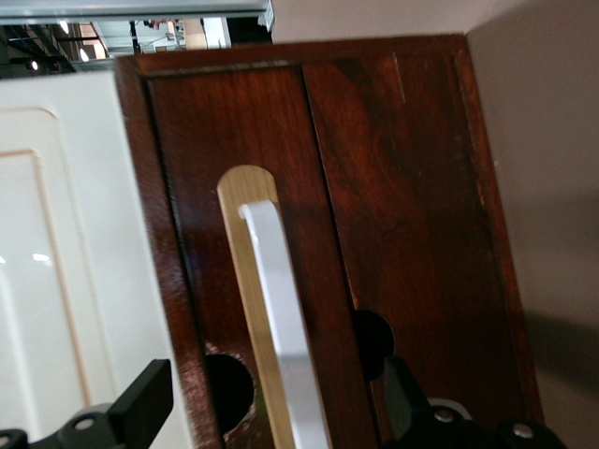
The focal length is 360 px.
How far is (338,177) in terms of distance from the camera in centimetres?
19.2

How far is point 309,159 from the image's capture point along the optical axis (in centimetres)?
18.9

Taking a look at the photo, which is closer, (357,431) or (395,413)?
(395,413)

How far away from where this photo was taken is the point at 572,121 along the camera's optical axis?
0.554 feet

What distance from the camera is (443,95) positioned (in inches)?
8.18

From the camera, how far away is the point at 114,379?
16.9cm

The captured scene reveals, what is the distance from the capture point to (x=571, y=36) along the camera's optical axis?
16.2cm

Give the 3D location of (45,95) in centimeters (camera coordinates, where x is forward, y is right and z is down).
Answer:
(16.3, -11.6, -6.0)

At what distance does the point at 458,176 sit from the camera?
210 mm

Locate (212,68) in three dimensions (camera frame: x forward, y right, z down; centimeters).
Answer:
(17.9, -4.4, -7.9)

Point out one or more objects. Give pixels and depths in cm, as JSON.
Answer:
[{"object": "pale wood strip", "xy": [246, 187], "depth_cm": 17.9}, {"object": "handle", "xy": [277, 281], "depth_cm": 15.4}]

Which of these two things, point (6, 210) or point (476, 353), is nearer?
point (6, 210)

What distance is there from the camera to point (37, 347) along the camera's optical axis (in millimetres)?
162

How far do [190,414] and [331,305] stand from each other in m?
0.088

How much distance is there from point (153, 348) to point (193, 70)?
136 mm

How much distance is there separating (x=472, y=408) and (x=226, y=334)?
0.151m

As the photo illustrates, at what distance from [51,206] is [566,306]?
0.852 feet

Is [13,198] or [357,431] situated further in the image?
[357,431]
